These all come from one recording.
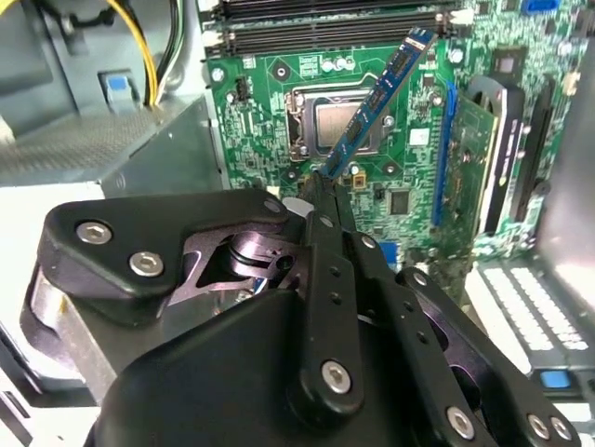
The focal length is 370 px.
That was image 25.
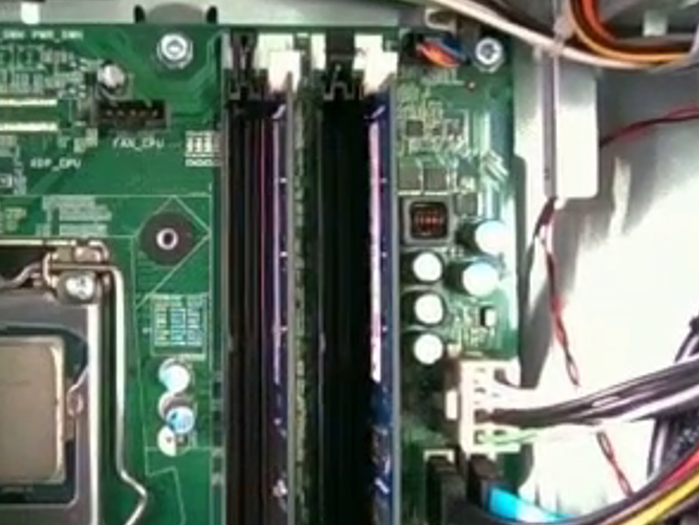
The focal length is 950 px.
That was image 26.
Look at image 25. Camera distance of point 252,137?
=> Close to 271 mm.
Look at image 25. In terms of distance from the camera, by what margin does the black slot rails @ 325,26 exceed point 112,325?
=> By about 158 mm.
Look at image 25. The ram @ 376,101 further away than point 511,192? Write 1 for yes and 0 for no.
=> 0
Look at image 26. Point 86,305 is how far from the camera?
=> Around 205 mm.
